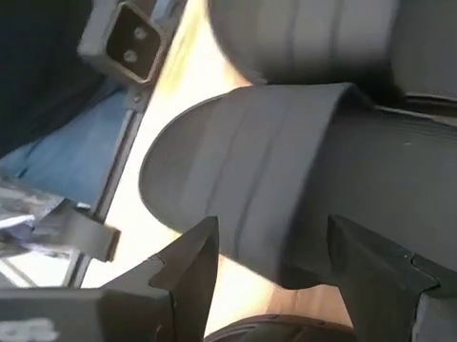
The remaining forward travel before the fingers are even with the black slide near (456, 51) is 5.2 centimetres.
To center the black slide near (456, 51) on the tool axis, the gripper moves 8.4 centimetres to the right and 5.9 centimetres up.
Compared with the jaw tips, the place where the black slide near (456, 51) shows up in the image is higher.
